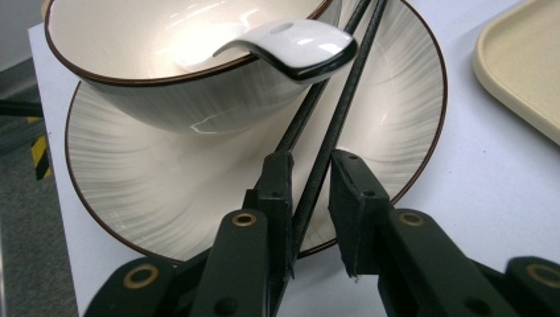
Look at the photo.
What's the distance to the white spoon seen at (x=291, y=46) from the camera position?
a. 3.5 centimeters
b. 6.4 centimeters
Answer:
b. 6.4 centimeters
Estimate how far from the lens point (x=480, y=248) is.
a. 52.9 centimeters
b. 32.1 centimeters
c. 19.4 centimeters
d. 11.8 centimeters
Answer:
d. 11.8 centimeters
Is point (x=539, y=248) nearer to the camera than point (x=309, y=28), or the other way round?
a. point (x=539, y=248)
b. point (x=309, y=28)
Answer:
b. point (x=309, y=28)
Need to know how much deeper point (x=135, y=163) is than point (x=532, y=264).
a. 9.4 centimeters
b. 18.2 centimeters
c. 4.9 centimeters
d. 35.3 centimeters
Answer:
a. 9.4 centimeters
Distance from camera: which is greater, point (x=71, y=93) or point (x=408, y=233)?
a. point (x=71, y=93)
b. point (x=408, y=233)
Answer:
a. point (x=71, y=93)
